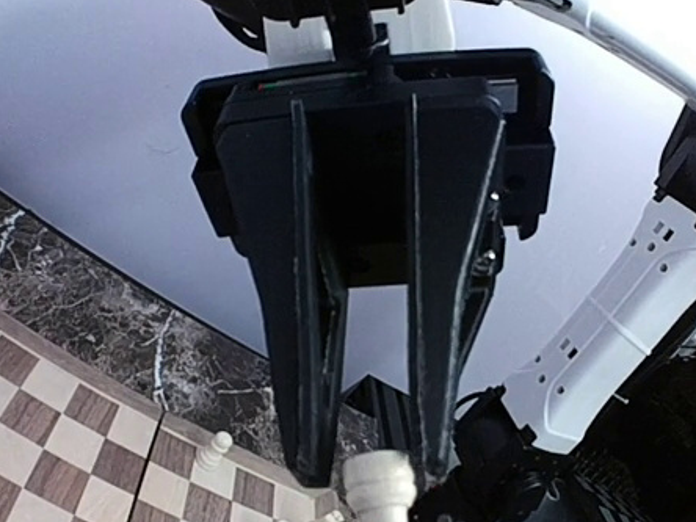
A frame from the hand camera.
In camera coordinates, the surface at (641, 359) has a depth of 33 cm.
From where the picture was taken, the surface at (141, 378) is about 38 cm away.
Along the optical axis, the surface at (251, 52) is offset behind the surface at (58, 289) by 7 cm.
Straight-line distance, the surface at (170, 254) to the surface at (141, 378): 18 cm.
